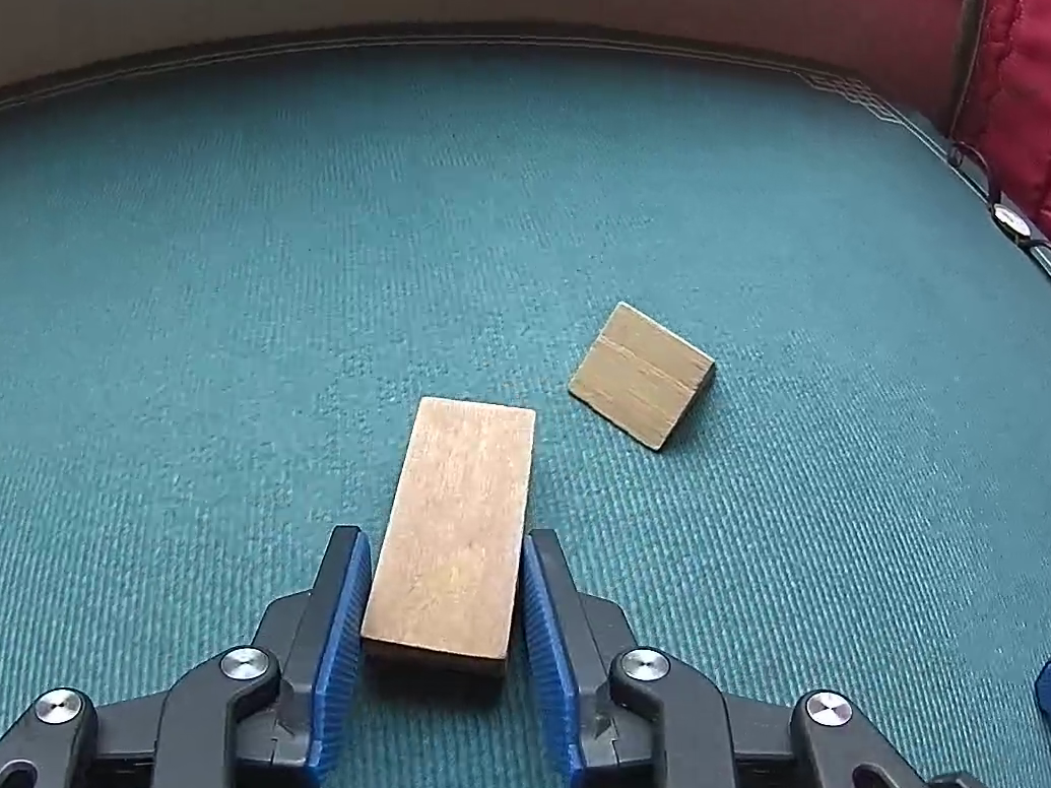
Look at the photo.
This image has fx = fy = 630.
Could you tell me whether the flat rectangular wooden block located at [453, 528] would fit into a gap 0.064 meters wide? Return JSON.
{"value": true}
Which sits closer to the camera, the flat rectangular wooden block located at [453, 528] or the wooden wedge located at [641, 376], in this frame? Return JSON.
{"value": "flat rectangular wooden block"}
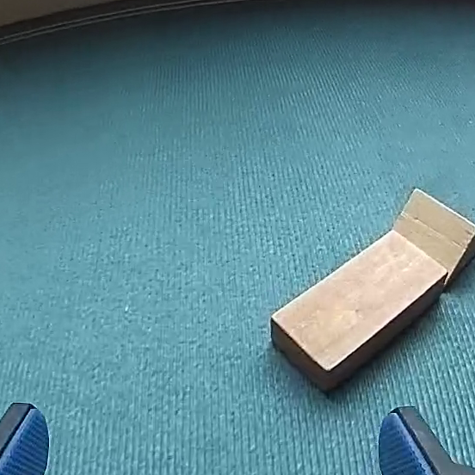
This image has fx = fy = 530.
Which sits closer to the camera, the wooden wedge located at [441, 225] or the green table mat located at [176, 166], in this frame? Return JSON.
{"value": "wooden wedge"}
